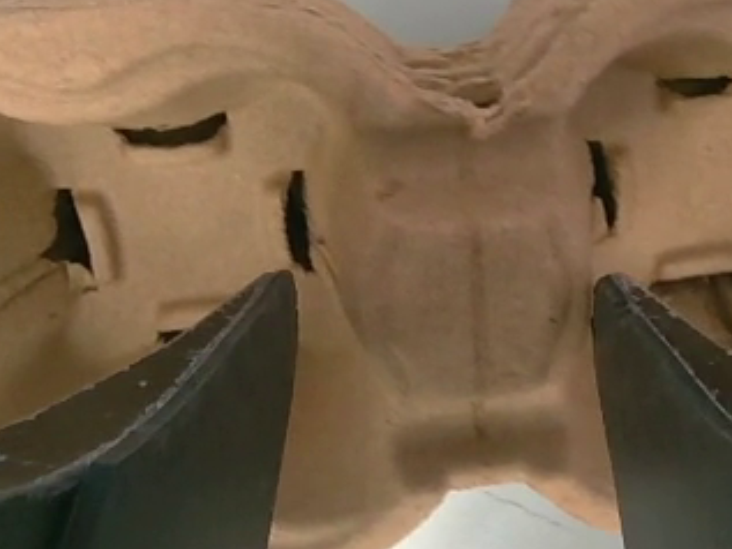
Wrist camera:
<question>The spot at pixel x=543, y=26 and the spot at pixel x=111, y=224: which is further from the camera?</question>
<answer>the spot at pixel x=111, y=224</answer>
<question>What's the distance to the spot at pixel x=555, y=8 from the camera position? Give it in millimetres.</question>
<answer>approx. 133 mm</answer>
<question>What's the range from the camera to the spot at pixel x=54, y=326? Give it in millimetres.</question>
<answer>approx. 186 mm</answer>
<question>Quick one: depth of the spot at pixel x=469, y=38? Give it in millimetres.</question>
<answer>approx. 199 mm</answer>
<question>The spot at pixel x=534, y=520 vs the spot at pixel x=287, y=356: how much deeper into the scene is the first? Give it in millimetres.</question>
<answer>approx. 122 mm</answer>
